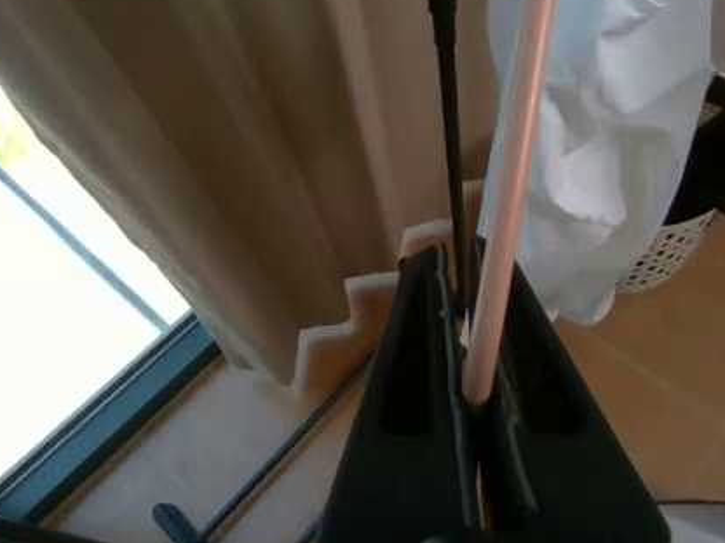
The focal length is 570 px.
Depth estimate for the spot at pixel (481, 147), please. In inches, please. around 52.2in
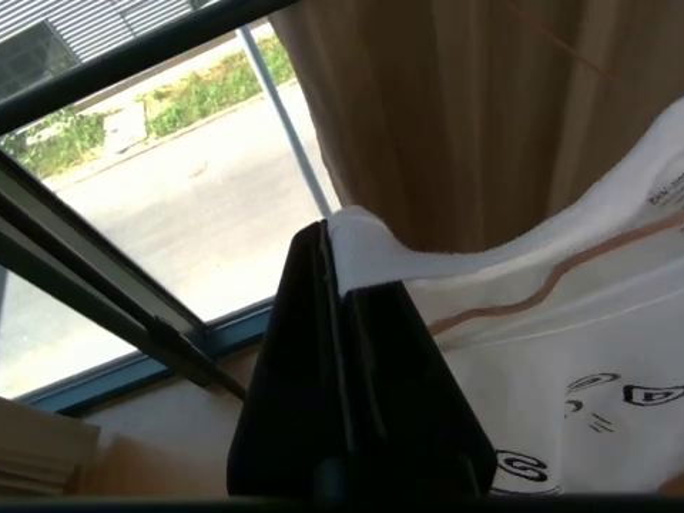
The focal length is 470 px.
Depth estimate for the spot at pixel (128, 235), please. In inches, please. around 44.6in
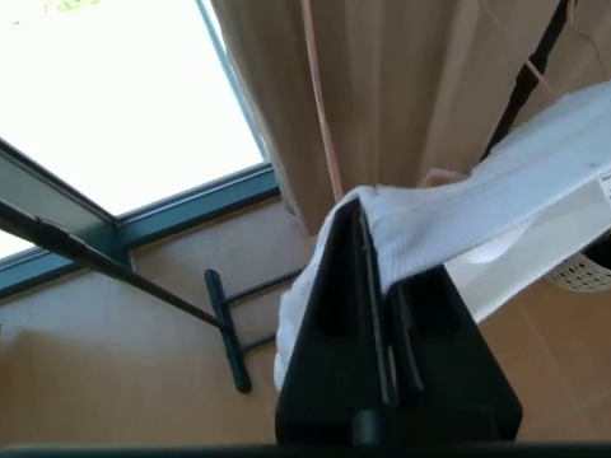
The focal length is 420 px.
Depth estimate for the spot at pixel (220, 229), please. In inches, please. around 57.7in
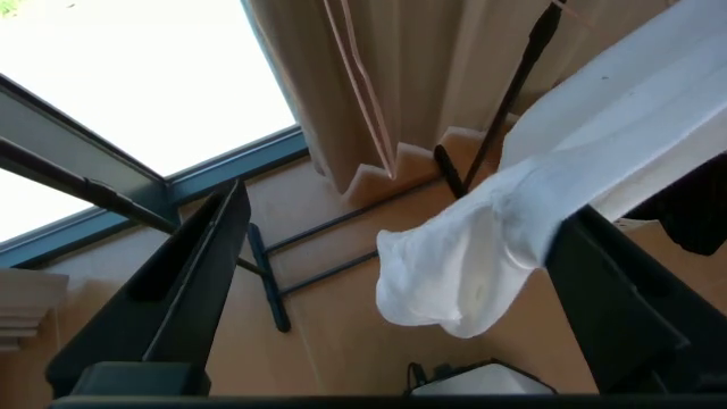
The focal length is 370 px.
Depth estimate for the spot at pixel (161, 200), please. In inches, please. around 51.8in
